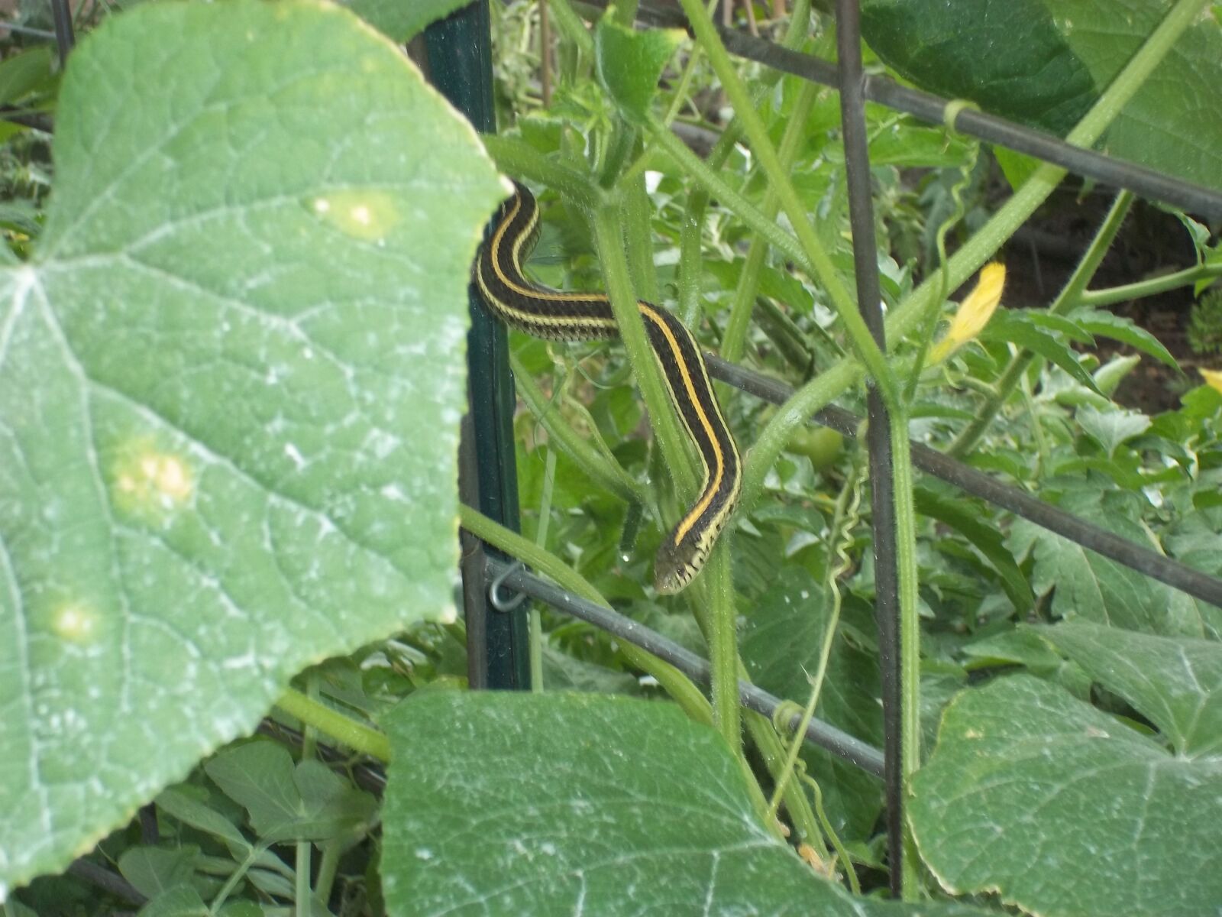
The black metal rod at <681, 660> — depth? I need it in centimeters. 70.2
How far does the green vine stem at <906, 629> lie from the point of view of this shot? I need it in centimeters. 63.5
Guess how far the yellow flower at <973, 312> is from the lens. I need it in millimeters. 668
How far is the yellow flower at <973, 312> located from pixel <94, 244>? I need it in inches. 13.4
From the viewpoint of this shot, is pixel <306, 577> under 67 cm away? yes
